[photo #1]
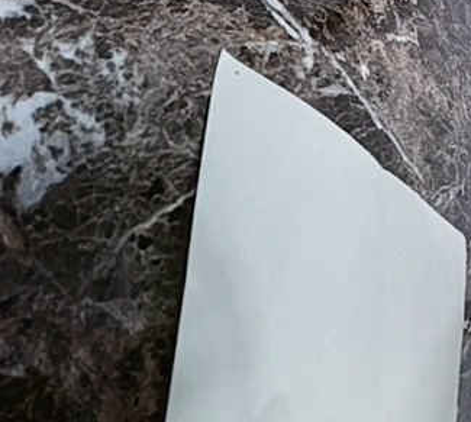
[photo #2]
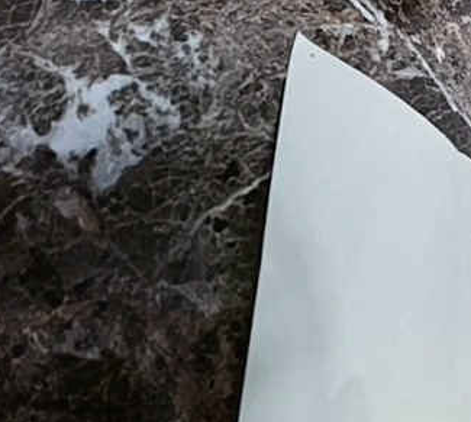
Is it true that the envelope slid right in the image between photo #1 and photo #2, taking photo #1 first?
Yes
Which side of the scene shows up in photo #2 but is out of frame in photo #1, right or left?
Left
